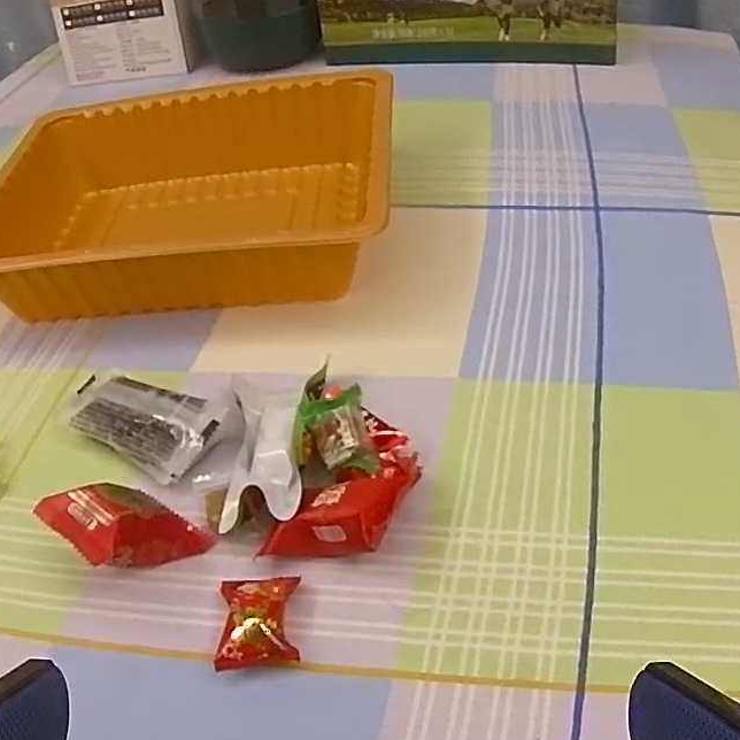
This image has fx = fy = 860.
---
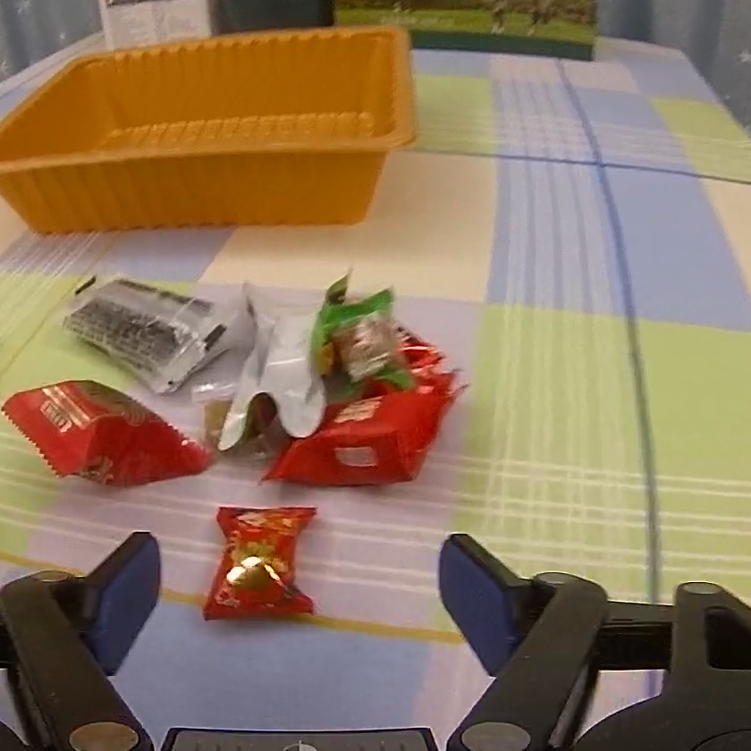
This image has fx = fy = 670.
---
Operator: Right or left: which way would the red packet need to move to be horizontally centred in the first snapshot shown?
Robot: right
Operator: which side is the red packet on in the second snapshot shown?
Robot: left
